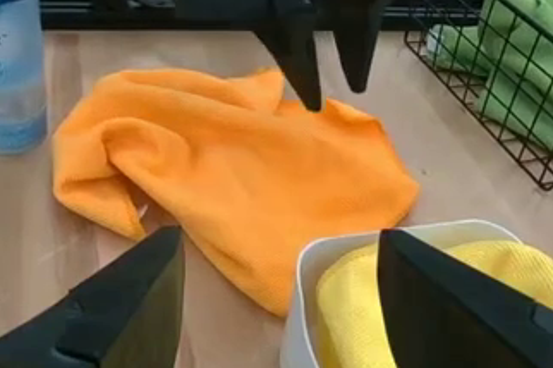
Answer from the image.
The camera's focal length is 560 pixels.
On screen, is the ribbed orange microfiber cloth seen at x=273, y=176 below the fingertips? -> No.
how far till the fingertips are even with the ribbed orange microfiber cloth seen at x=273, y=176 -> Approximately 11 inches.
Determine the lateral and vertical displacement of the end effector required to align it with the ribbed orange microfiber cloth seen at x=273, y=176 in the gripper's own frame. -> Right by 1 inch, down by 4 inches.
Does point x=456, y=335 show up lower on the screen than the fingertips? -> Yes.
